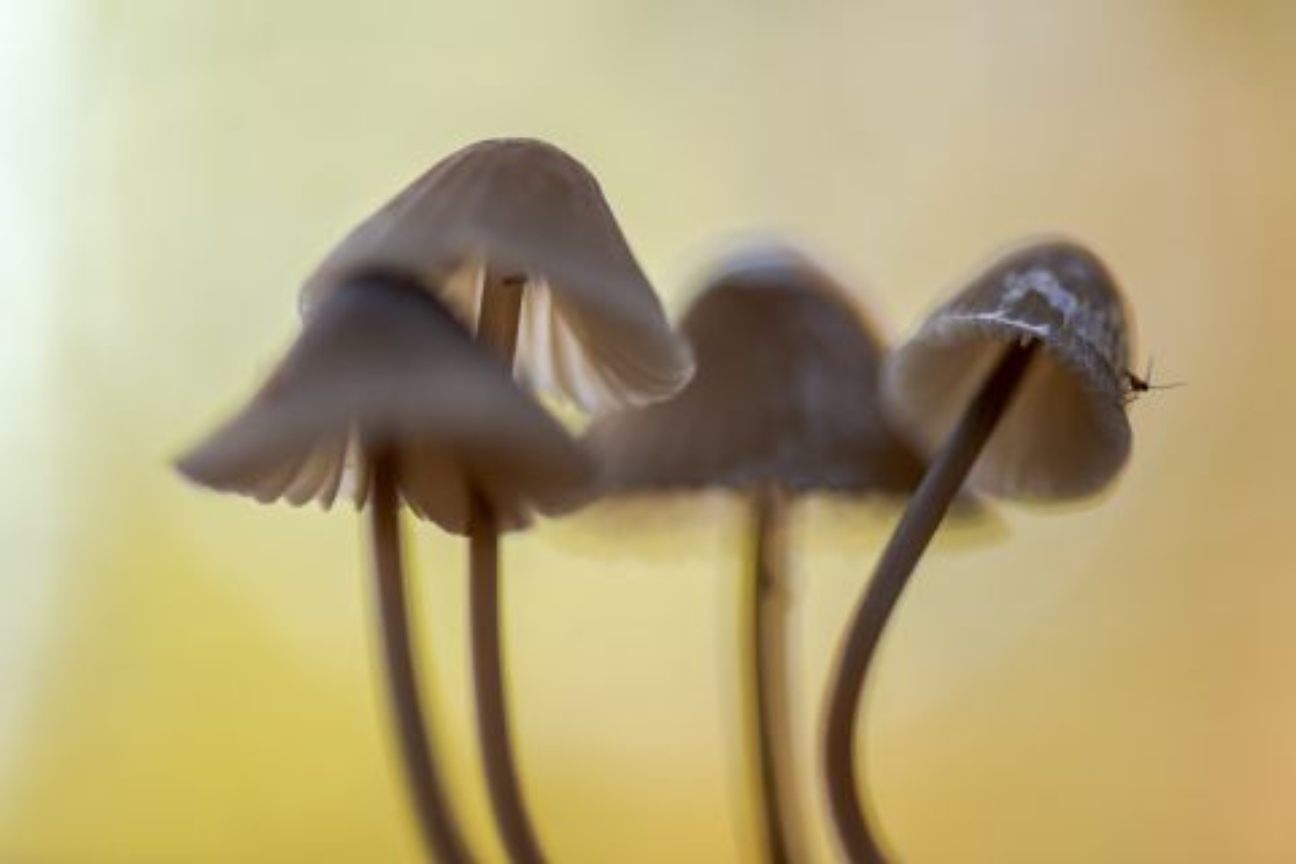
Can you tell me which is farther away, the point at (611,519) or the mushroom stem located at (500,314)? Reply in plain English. The more distant is the point at (611,519).
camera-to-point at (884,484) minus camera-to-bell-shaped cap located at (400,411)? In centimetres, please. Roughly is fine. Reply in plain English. 5 cm behind.
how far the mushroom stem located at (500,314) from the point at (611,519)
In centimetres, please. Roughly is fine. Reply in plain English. About 4 cm.
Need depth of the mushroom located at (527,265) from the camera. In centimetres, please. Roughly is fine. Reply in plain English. 13 cm, roughly.
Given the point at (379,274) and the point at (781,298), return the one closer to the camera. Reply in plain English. The point at (379,274).
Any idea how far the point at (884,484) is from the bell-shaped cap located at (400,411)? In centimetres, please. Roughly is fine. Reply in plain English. Looks like 5 cm.
